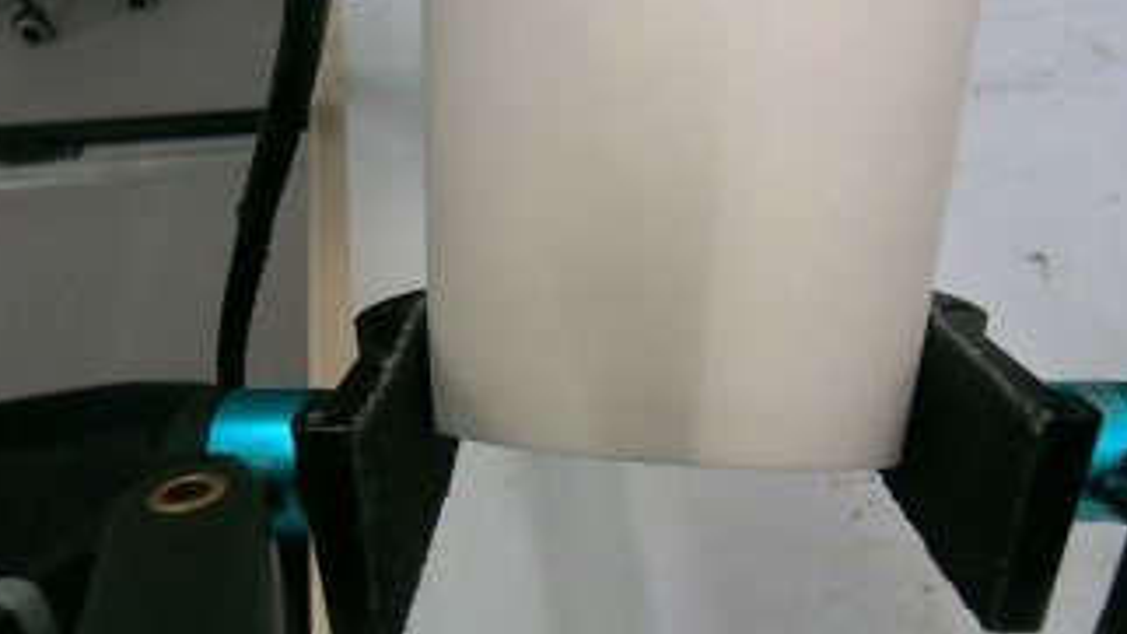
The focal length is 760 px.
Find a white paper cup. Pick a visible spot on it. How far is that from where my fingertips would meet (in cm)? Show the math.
Where the fingertips would meet: pixel (661, 429), depth ~ 11.2 cm
White paper cup: pixel (691, 113), depth ~ 5.9 cm
Forward = object depth - fingertip depth = 5.9 - 11.2 = -5.3 cm
Right of the fingertips ~ -0.2 cm
Down from the fingertips ~ -2.7 cm
Distance = sqrt(forward**2 + right**2 + down**2) = sqrt((-5.3)**2 + (-0.2)**2 + (-2.7)**2) = 6.0 cm
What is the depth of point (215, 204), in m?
1.31
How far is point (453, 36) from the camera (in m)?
0.07
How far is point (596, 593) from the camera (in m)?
0.21
